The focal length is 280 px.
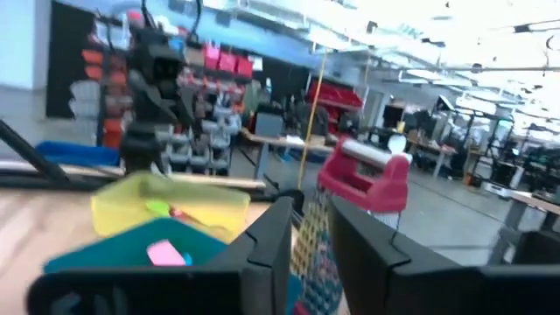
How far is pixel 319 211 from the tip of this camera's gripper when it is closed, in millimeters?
282

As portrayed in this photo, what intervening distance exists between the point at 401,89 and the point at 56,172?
5.524 meters

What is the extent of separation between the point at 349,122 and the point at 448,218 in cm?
204.6

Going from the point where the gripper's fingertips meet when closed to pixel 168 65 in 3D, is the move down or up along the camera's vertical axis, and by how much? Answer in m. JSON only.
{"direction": "up", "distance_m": 0.172}

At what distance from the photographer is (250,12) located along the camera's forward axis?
4.585 metres

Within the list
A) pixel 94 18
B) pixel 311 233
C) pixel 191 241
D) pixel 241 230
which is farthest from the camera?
pixel 94 18

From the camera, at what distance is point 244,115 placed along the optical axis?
2.406 meters

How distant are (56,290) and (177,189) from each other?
0.668 meters

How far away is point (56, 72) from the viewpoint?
3.186 m

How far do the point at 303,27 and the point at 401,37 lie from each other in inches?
64.59

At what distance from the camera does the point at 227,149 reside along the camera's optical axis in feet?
7.712

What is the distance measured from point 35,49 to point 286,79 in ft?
11.572

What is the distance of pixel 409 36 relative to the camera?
4633 mm

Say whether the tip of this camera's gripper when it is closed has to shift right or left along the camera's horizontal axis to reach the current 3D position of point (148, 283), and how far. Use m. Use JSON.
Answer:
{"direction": "left", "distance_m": 0.027}

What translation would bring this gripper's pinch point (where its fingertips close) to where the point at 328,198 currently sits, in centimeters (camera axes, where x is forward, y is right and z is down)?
(26.1, 5.1, 3.2)

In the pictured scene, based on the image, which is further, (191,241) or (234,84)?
(234,84)

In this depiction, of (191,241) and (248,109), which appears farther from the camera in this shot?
(248,109)

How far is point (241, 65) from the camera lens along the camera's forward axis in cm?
222.5

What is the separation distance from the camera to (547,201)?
1.930 meters

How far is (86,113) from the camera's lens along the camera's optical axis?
230.1 cm

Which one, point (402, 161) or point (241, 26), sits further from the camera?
point (241, 26)

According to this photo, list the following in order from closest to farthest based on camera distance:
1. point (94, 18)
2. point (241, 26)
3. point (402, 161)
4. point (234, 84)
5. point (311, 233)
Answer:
point (402, 161), point (311, 233), point (234, 84), point (94, 18), point (241, 26)

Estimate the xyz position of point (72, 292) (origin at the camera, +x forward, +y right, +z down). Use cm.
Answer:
(3.5, -2.6, 1.7)

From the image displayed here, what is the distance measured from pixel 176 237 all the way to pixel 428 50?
18.368ft

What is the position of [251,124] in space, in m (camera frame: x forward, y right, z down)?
(2.386, -0.252, -0.291)

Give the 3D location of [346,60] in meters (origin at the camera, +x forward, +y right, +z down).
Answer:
(5.135, 1.189, -1.790)

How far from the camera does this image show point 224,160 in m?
2.388
